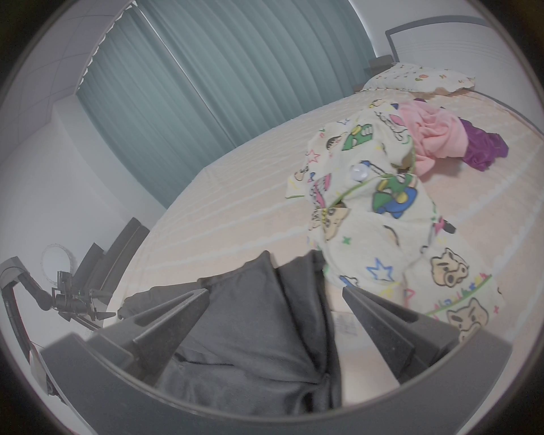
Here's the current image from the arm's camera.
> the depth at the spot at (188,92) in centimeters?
107.7 centimetres
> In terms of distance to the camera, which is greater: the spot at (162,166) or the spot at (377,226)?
the spot at (162,166)
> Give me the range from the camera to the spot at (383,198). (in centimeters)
10.2 centimetres
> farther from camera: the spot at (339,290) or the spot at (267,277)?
the spot at (267,277)
